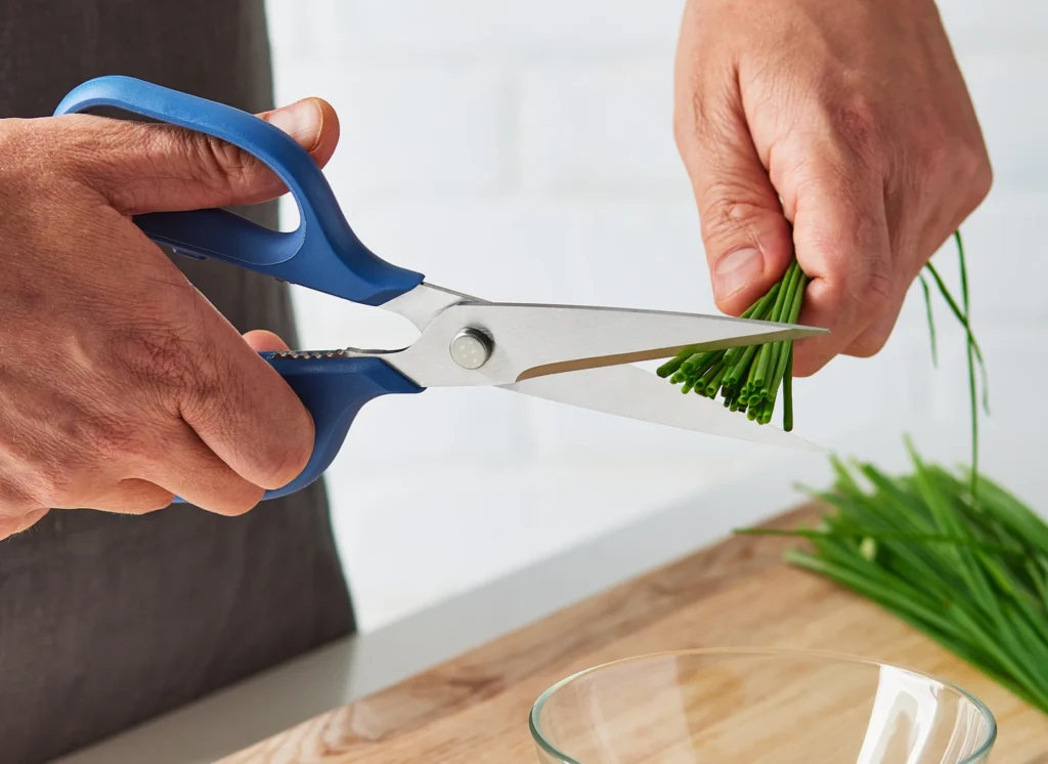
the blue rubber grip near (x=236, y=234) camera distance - 46.1 centimetres.
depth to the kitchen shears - 47.2 centimetres.
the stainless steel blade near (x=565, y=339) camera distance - 45.8 centimetres.
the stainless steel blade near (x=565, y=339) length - 11.3 centimetres.
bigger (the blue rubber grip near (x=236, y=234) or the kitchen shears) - The kitchen shears.
